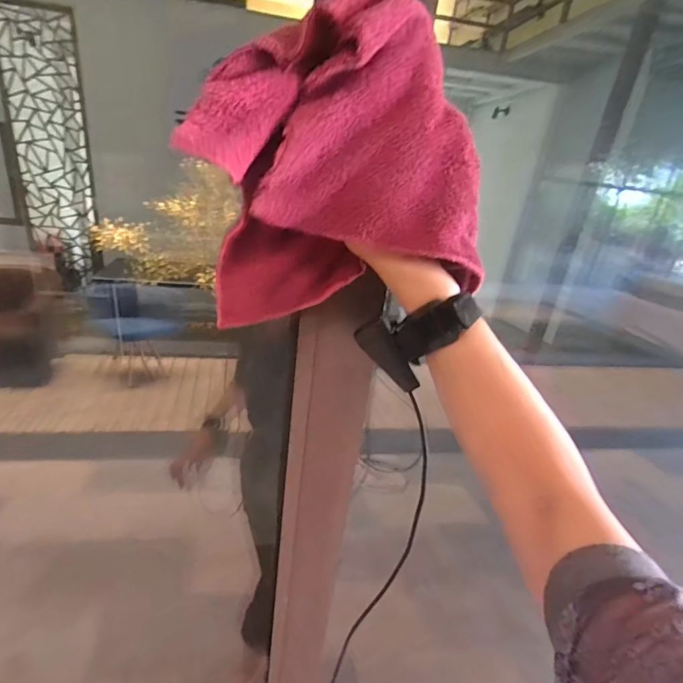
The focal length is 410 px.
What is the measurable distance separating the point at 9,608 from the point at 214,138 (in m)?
1.78

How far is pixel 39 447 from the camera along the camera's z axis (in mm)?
2194

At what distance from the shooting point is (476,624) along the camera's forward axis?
1.31 m

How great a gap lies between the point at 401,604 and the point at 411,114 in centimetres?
155.3

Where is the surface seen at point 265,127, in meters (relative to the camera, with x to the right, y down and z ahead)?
(-0.053, -0.141, 0.284)

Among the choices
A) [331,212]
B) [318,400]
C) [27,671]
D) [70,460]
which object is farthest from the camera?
[70,460]

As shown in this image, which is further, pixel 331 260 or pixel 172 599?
pixel 172 599

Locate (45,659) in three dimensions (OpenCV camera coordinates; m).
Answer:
(-0.990, 1.057, 1.182)

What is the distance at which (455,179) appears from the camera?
333mm

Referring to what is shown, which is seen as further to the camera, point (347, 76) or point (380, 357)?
point (380, 357)

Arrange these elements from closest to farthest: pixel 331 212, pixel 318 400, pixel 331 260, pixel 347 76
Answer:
pixel 347 76 → pixel 331 212 → pixel 331 260 → pixel 318 400

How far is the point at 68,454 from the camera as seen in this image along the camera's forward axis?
222.2 cm

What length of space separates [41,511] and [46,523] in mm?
73

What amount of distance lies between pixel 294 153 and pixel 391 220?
8.4 cm

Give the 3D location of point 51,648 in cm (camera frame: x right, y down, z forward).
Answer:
(-98.5, 103.6, 120.5)

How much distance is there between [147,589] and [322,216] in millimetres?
1647

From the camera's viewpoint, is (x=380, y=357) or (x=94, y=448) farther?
(x=94, y=448)

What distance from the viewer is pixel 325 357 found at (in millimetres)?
409

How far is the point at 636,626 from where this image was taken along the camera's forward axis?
0.22m

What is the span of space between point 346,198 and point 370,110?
0.194ft

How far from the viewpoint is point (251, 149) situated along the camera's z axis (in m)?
0.28

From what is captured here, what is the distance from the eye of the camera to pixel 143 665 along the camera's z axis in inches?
48.35

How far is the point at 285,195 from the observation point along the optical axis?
0.31 meters
